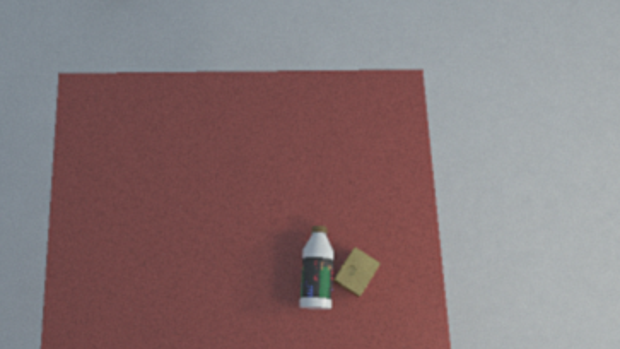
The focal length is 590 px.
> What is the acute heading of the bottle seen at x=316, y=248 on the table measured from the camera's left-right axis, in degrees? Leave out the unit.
87
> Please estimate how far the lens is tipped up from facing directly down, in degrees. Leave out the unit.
18
